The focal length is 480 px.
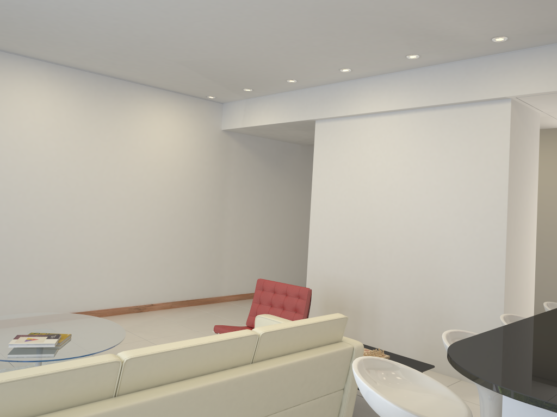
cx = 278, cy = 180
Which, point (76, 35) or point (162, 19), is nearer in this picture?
point (162, 19)

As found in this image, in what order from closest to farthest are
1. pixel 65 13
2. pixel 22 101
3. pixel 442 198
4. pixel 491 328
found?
pixel 65 13 < pixel 491 328 < pixel 442 198 < pixel 22 101

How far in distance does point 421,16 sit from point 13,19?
145 inches

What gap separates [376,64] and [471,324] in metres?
2.84

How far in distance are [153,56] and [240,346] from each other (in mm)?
3850

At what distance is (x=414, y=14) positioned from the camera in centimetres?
385

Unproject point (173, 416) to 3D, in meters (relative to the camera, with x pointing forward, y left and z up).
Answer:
(2.19, 0.48, -1.08)

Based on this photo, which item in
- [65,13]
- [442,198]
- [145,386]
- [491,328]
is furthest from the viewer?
[442,198]

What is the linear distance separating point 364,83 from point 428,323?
9.23ft

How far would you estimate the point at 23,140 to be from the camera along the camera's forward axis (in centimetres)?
568

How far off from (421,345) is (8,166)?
16.5 ft

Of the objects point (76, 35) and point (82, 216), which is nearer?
point (76, 35)

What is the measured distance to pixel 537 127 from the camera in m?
5.11

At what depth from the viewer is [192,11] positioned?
13.3 ft

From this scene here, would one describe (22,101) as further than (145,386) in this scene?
Yes

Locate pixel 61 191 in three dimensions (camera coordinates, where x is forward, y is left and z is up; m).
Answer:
(5.99, 2.70, -0.14)

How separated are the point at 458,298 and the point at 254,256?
4055 mm

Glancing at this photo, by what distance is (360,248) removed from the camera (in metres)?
5.71

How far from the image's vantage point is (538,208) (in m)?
7.53

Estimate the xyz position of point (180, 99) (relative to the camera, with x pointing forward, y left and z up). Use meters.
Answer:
(7.18, 1.46, 1.20)

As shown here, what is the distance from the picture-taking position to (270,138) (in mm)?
8326

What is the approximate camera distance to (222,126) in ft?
25.3

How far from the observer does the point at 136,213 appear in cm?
669
